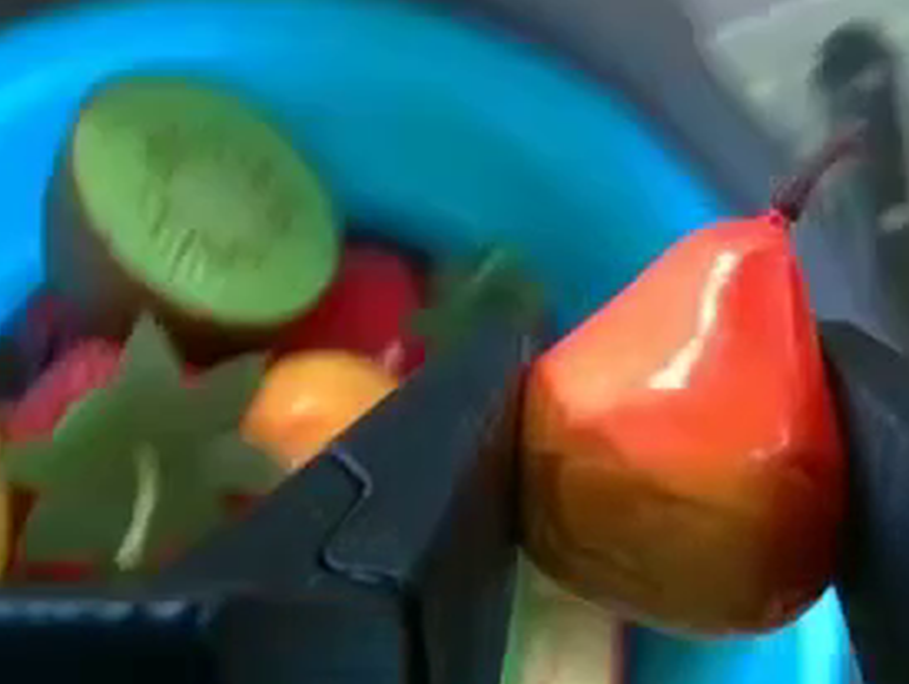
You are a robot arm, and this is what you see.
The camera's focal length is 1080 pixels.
The breadth of the red-orange pear is about 25 millimeters.
